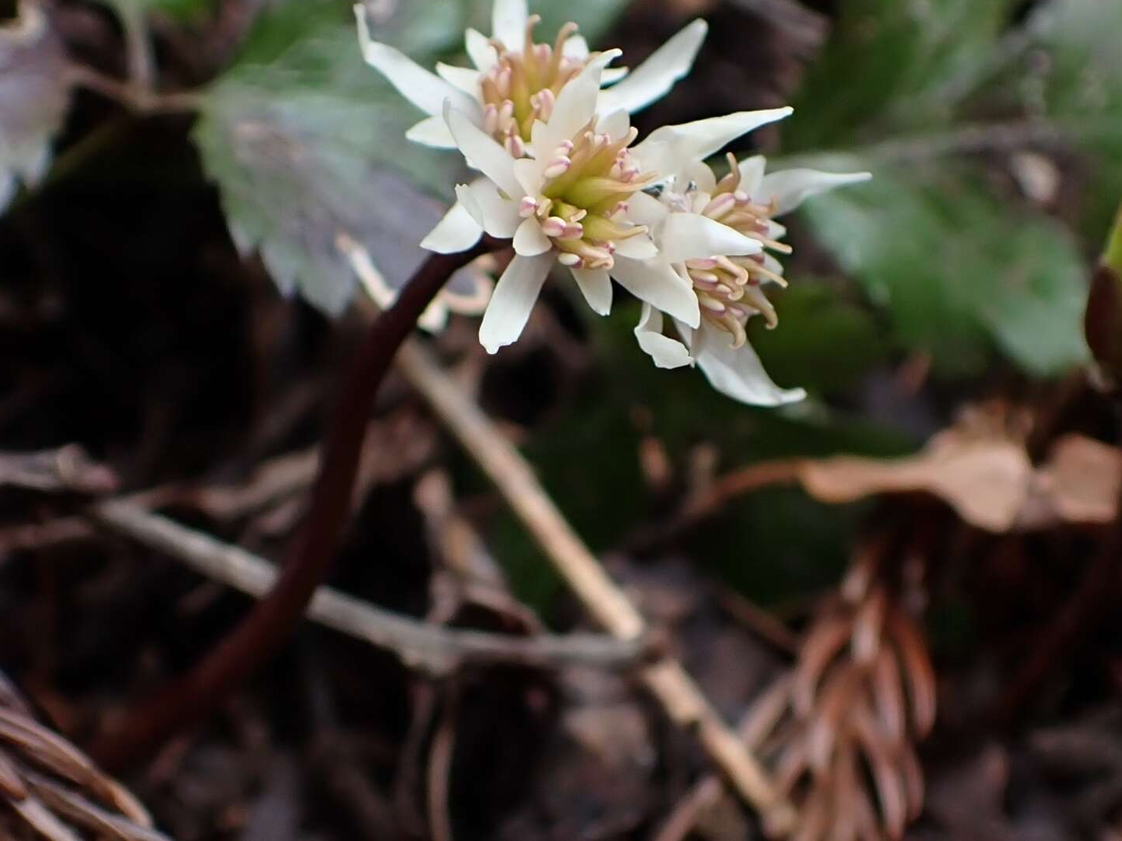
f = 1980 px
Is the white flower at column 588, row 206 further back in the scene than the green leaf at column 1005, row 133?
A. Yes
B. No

B.

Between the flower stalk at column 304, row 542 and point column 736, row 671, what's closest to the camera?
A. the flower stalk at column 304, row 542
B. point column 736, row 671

A.

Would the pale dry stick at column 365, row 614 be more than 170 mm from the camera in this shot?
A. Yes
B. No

B.

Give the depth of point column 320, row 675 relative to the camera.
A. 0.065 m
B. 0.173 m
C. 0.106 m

C.

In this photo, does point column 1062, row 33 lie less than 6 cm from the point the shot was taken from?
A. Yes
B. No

B.

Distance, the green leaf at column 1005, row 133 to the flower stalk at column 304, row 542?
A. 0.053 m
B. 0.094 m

A.

